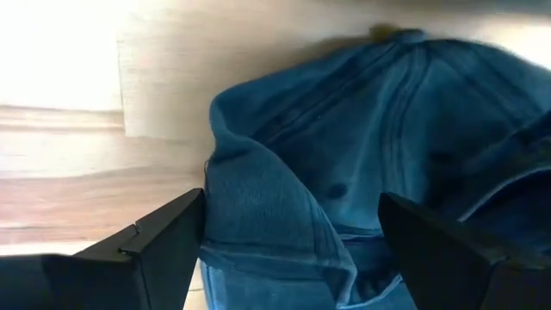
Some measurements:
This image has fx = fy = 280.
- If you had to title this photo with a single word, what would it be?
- Fabric
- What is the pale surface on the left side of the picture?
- It looks like a light wooden surface with seams between the boards.
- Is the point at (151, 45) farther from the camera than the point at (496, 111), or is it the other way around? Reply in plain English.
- The point at (496, 111) is the farther one.
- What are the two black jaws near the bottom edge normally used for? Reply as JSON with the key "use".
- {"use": "gripping and picking up objects"}
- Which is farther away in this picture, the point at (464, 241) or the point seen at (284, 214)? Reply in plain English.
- That's the point seen at (284, 214).
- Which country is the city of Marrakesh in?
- Marrakesh is in Morocco.
